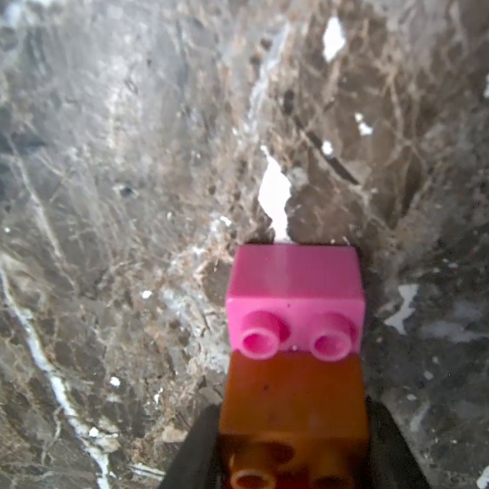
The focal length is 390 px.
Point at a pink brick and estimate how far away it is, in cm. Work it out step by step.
Pixel: (294, 294)
Edge pixels: (226, 300), (364, 303)
Apparent size = sqrt((364 - 226)^2 + (303 - 300)^2) = 138 px
Actual size: about 3.1 cm
Distance = focal length * actual size / apparent size = 390 * 3.1 / 138 = 8.8 cm
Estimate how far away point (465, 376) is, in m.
0.125
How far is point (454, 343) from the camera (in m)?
0.118
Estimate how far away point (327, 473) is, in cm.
7.8
